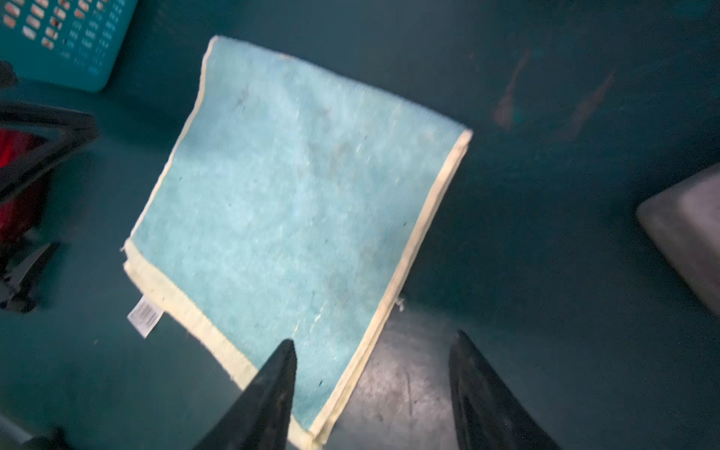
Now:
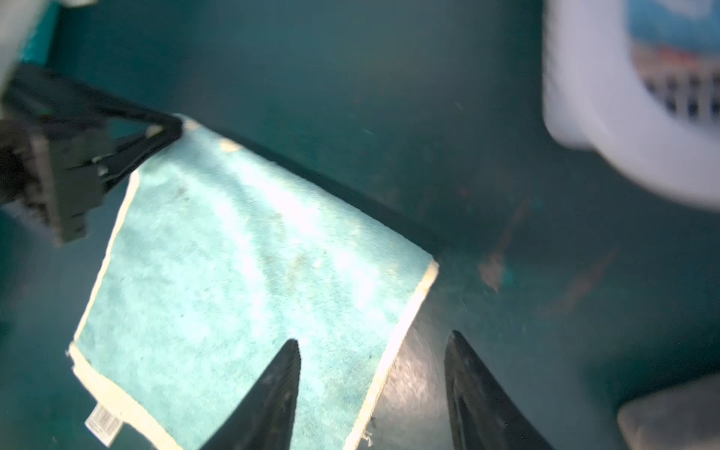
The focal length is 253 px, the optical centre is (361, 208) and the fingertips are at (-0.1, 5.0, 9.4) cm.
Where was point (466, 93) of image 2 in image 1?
out of view
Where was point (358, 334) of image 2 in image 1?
[393, 207]
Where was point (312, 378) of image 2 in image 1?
[348, 249]
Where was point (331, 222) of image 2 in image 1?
[373, 110]
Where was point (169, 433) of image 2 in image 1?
[206, 315]
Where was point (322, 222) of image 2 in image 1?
[365, 111]
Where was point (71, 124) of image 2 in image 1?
out of view
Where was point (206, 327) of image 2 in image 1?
[251, 213]
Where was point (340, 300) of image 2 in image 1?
[378, 177]
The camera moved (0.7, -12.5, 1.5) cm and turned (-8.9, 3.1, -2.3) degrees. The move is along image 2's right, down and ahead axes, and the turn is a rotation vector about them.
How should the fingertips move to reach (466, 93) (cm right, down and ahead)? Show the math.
Match in image 1: out of view, so can't triangulate
Depth ≈ 16.4 cm
Right of the camera ≈ 6.8 cm
Down from the camera ≈ -6.9 cm
From the fingertips = (right, down, depth) - fingertips = (6.8, -6.9, 16.4) - (-0.1, 5.0, 9.4) = (6.9, -11.9, 7.0) cm
Between the fingers? no
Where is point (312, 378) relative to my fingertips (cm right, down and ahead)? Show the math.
Match in image 1: (348, 249)
Lens distortion: small
Corrected for the turn = (348, 249) rotated by (8.9, -3.1, 2.3) degrees = (334, 209)
Shift in y = 209 - 378 = -169 px
Pixels from centre = 209 - 208 = 1 px
Depth = (focal length * move down - pixels from centre * move ahead) / shift = (253 * (-12.5) - 1 * 1.5) / (-169) = (-3162.5 - 1.5) / (-169) = -3164 / (-169) = 18.7 cm
Right of the camera ≈ -3.6 cm
Down from the camera ≈ 11.8 cm
From the fingertips = (right, down, depth) - fingertips = (-3.6, 11.8, 18.7) - (-0.1, 5.0, 9.4) = (-3.5, 6.8, 9.3) cm
Between the fingers? no
